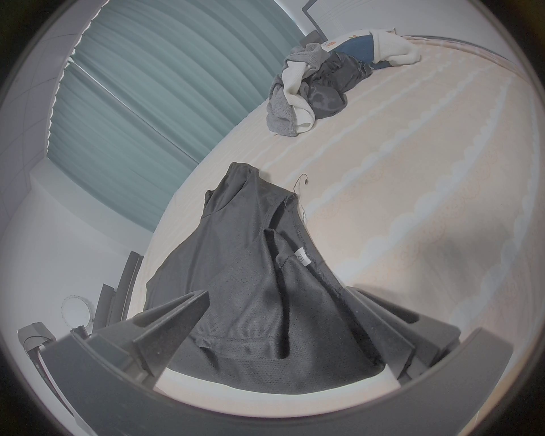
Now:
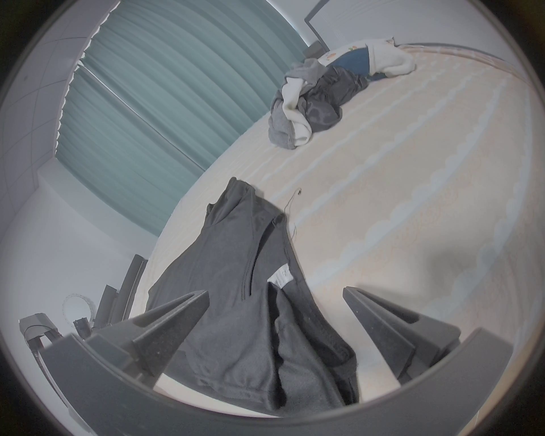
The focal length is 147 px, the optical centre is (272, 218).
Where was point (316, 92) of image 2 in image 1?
[319, 77]
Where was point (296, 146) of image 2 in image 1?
[298, 133]
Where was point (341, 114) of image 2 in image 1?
[346, 100]
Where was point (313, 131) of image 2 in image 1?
[317, 117]
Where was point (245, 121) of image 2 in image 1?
[241, 113]
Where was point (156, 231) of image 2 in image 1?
[151, 227]
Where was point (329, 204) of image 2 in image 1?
[343, 194]
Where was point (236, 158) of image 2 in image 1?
[232, 148]
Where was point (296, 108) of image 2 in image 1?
[298, 93]
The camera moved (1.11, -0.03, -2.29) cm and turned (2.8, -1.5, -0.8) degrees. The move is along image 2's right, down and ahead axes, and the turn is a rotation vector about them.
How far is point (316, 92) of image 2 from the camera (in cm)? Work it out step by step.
Same point in image 1: (319, 77)
Lens distortion: too large to triangulate
Depth ≈ 25.2 cm
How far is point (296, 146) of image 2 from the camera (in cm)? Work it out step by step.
Same point in image 1: (298, 133)
Lens distortion: too large to triangulate
Depth ≈ 29.8 cm
